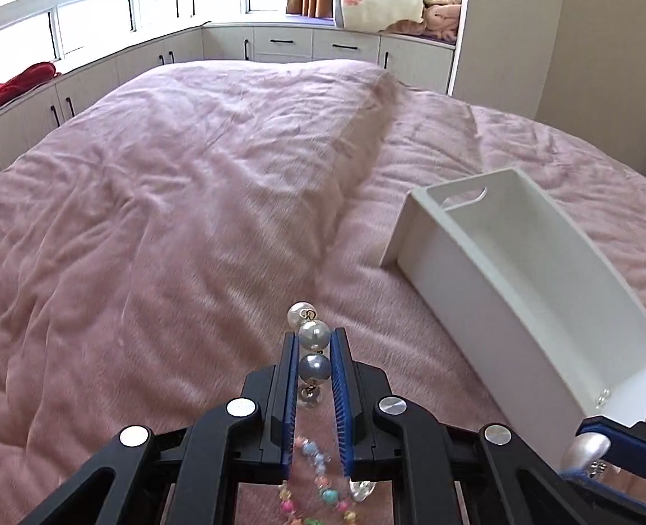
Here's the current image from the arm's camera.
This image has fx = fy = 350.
Find the real distance, not the image one, between point column 162, row 204 and point column 317, row 471. Round it.
Answer:
Roughly 15 inches in a straight line.
I'm wondering how far point column 351, row 279 is from point column 169, row 111. Round it.
Answer:
24 inches
Can you estimate how far point column 552, row 69 is from point column 154, row 147? Round it.
Answer:
About 57 inches.
which of point column 169, row 111 and point column 317, row 471 does the camera see from farther away
Answer:
That would be point column 169, row 111.
